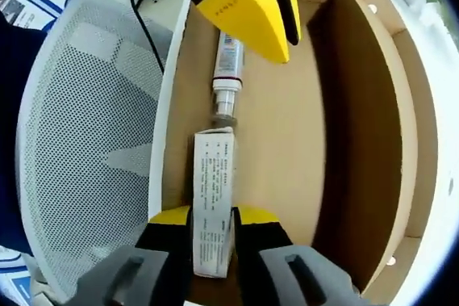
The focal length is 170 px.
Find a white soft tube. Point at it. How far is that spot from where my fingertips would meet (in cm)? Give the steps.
Where the fingertips would meet: pixel (226, 202), depth ~ 12.8 cm
White soft tube: pixel (228, 64), depth ~ 15.8 cm
Forward = object depth - fingertip depth = 15.8 - 12.8 = 3.0 cm
Right of the fingertips ~ 0.5 cm
Down from the fingertips ~ -12.2 cm
Straight-line distance = sqrt(forward**2 + right**2 + down**2) = sqrt(3.0**2 + 0.5**2 + (-12.2)**2) = 12.6 cm
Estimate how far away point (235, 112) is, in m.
0.171
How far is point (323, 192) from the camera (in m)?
0.138
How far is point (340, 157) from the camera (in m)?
0.135
